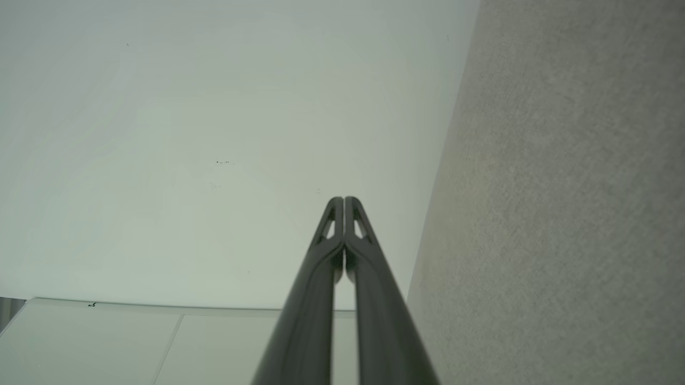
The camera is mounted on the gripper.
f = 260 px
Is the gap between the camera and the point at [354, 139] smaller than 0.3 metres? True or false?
False
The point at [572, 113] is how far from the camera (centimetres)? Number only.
15.9
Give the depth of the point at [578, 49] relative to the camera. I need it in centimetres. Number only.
15.4
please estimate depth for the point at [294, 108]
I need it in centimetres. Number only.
60.3
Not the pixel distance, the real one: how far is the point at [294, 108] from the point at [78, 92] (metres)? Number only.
0.535
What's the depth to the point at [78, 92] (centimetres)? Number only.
60.5
